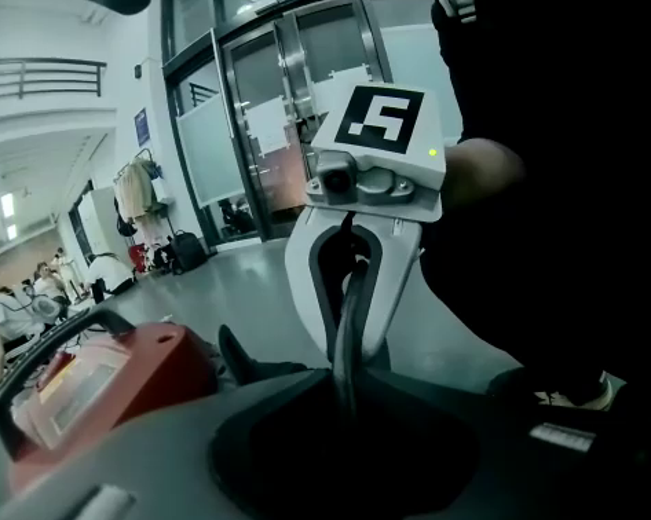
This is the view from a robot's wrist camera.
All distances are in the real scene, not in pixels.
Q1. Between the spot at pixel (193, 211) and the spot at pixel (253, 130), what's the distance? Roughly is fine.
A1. 1.4m

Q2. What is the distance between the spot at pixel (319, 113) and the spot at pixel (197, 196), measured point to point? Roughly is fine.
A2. 1.9m

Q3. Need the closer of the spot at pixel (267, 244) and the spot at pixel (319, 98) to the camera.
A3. The spot at pixel (319, 98)

